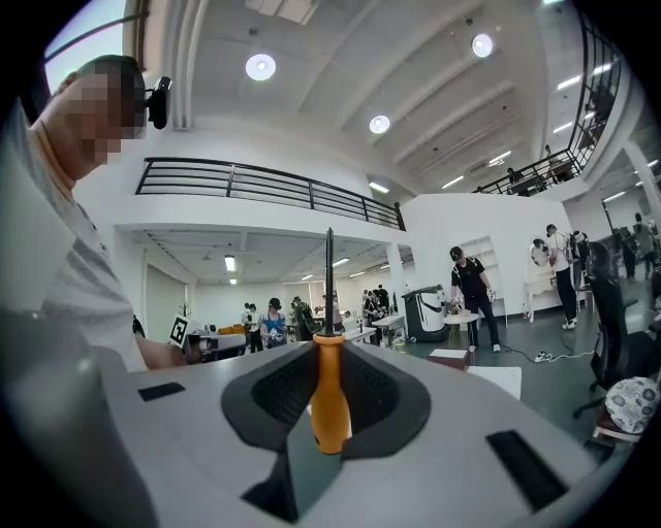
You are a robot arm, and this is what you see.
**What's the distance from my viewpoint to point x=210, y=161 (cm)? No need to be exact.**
195 centimeters.

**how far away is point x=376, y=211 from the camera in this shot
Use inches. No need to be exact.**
153 inches.

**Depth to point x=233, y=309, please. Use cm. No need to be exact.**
549 centimeters.

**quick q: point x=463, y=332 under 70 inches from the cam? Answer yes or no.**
No.

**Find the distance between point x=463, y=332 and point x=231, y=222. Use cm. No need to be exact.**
453 centimeters.

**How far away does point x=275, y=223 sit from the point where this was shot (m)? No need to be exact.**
2.22 meters.

